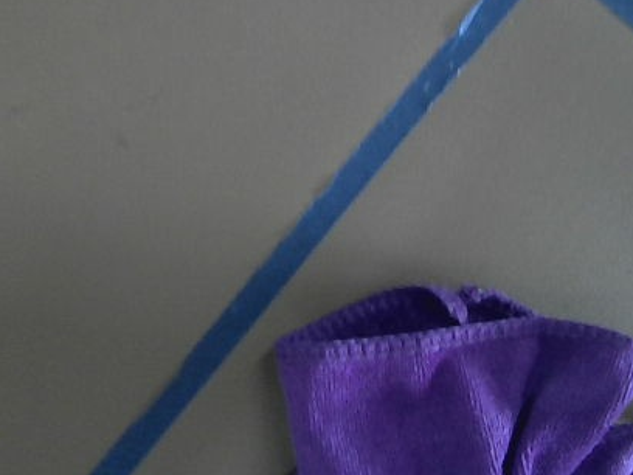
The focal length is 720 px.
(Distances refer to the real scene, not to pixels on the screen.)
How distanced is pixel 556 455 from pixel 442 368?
0.140 feet

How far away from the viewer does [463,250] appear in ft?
0.754

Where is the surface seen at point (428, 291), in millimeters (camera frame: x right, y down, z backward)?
(34, 16, -214)

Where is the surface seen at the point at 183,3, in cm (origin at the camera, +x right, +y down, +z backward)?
(-4.1, -7.3, -22.6)

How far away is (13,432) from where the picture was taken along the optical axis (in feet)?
0.748

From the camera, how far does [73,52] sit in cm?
22.6

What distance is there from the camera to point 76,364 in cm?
22.8

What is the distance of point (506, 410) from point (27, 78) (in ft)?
0.577

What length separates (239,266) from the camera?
0.750ft

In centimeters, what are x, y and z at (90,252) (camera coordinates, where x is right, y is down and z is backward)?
(-6.9, 0.4, -22.7)

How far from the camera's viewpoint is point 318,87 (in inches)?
8.96

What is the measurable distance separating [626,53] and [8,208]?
0.203m

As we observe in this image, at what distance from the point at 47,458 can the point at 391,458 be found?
10.6 cm

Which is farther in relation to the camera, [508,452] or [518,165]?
[518,165]

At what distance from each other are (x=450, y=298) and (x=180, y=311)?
0.275 feet

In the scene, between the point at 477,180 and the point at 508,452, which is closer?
the point at 508,452

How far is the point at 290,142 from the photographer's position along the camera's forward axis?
0.228 metres

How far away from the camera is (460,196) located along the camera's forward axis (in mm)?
229

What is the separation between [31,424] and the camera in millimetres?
228

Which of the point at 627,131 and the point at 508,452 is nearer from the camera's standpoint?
the point at 508,452
